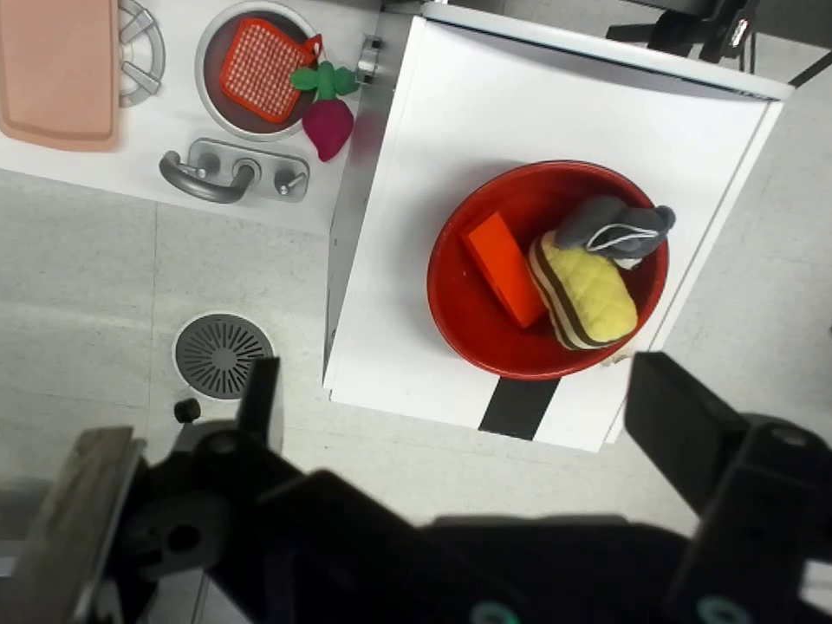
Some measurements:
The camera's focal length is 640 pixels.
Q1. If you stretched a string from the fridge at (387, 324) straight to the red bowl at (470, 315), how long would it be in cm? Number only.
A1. 7

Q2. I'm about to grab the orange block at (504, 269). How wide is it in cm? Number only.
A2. 3

